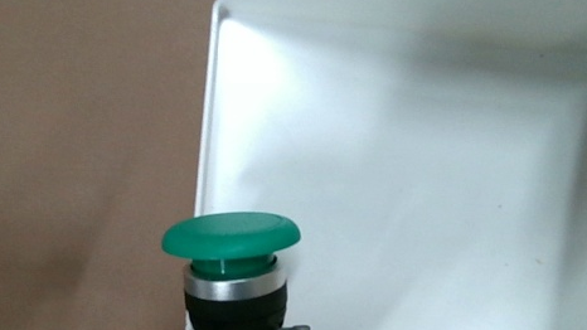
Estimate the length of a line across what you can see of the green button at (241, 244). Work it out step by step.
Physical size ~ 3.9 cm
Edge pixels: (165, 250), (297, 241)
Size in pixels = sqrt((297 - 165)**2 + (250 - 241)**2) = 132 px
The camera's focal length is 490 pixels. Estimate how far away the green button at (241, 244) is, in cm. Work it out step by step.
Distance from the camera = focal length * physical size / size in pixels = 490 * 3.9 / 132 = 14.5 cm
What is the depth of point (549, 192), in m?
0.20
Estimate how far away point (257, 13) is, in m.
0.17
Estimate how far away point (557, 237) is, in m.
0.20
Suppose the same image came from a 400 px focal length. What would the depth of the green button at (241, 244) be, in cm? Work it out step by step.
Distance from the camera = focal length * physical size / size in pixels = 400 * 3.9 / 132 = 11.8 cm
